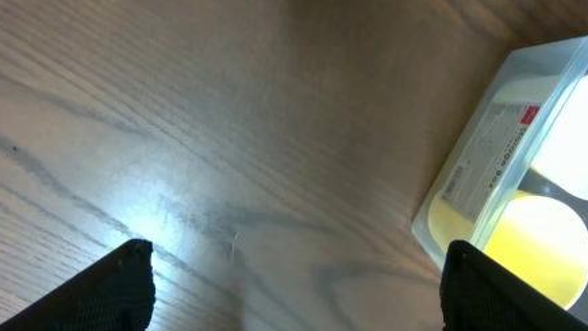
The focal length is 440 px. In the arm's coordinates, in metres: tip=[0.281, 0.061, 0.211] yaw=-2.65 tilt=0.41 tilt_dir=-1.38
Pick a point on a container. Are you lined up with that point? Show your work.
Container: at (484, 169)
Going straight down, the gripper lands at: (251, 134)
Error right in the picture ~ 0.142 m
Error up in the picture ~ -0.015 m
Picture right, in the arm's axes = (cos(yaw), sin(yaw)) = (cos(-2.65), sin(-2.65)) = (-0.882, -0.472)
Picture up, in the arm's axes = (-sin(yaw), cos(yaw)) = (0.472, -0.882)
Move = error right * picture right + error up * picture up = 0.142 * (-0.882, -0.472) + (-0.015) * (0.472, -0.882) = (-0.132, -0.054) m
Goal = tip + move = (0.281, 0.061) + (-0.132, -0.054) = (0.149, 0.007) m
Distance to move = sqrt((-0.132)**2 + (-0.054)**2) = 0.143 m
Lined up (within 0.02 m)? 0.143 >= 0.02, so no
